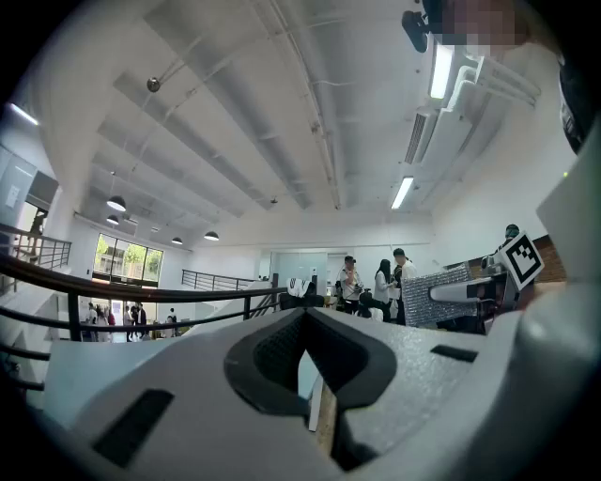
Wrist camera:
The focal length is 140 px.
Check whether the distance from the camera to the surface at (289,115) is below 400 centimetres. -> yes
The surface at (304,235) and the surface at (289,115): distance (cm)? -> 343.4 centimetres
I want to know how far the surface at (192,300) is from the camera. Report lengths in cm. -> 83.9 centimetres
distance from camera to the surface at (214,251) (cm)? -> 574.7 centimetres
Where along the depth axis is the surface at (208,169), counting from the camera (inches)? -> 125.1 inches
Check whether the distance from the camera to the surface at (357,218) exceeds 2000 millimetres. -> yes
